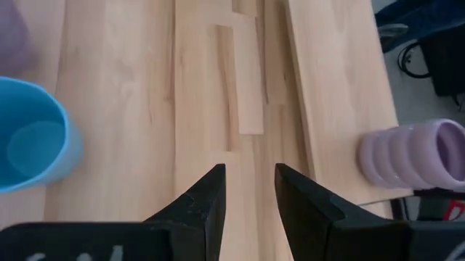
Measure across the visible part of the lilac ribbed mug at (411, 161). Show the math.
True span ≈ 7.9 cm
Opposite edges: (411, 125), (411, 187)
Span in the image = 187 − 125 = 62 px
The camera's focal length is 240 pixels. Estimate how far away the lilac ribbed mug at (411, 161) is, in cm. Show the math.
Depth = focal length × true span ÷ span in the image = 240 × 7.9 ÷ 62 = 30.6 cm
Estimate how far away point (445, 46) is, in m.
1.805
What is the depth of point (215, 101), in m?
0.346
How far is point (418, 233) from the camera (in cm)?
3.5
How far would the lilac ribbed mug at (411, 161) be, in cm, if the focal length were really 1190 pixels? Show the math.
Depth = focal length × true span ÷ span in the image = 1190 × 7.9 ÷ 62 = 151.6 cm
